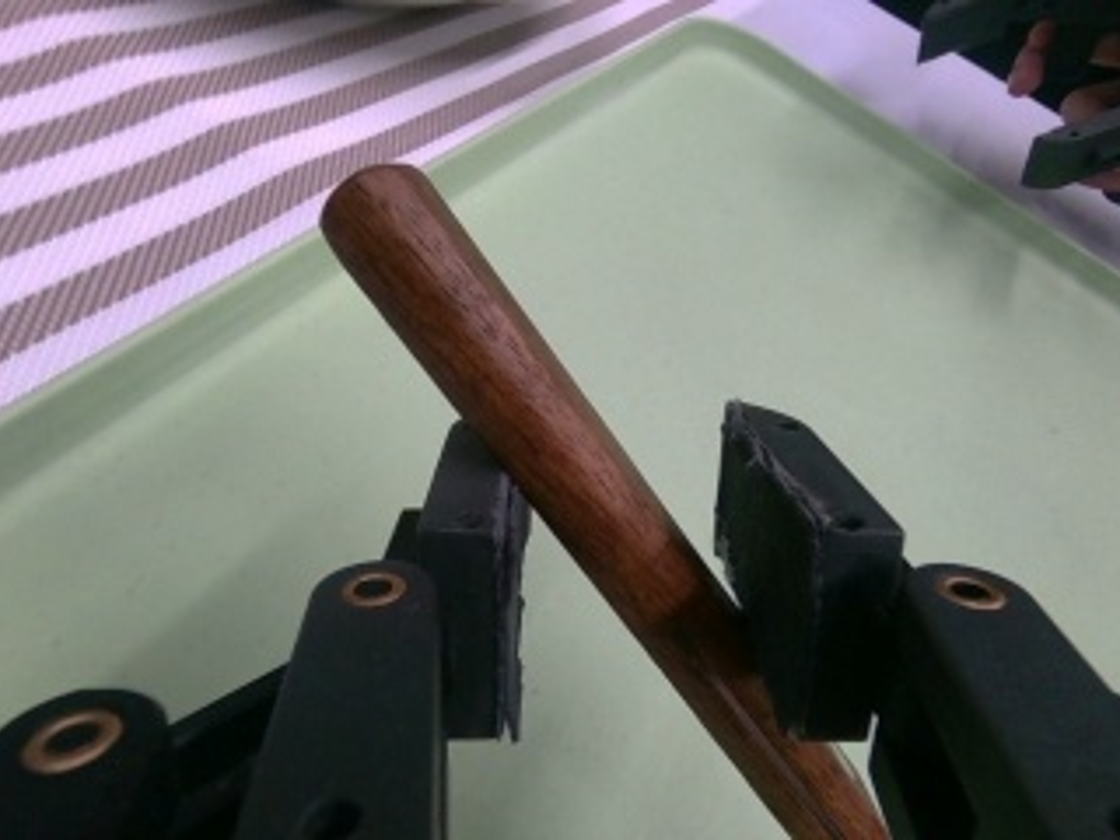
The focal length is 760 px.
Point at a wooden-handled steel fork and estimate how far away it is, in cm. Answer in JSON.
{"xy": [411, 253], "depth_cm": 7.9}
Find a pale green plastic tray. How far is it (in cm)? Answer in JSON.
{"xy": [743, 250], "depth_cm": 25.8}
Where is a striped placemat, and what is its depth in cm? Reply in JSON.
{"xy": [78, 148], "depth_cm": 18.6}
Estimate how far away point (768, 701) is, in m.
0.087
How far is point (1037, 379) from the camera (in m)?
0.275
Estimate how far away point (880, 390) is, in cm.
23.8
